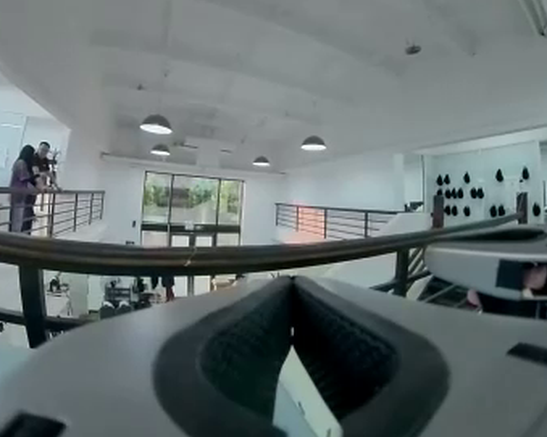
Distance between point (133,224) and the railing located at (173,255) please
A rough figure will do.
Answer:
Around 7.00 metres.
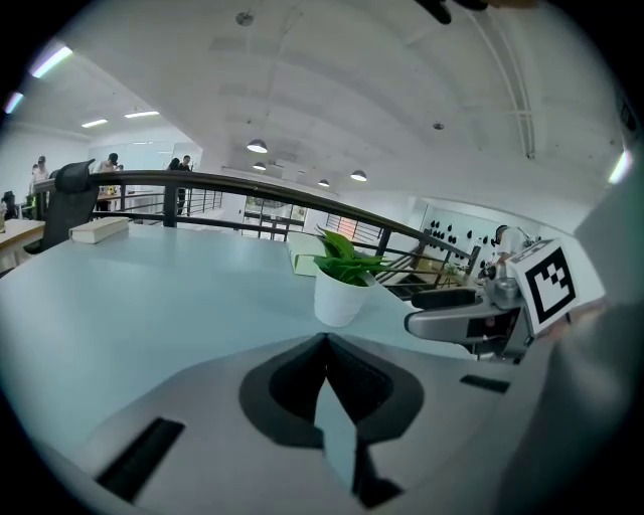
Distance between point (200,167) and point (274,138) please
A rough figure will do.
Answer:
Around 2.73 metres.
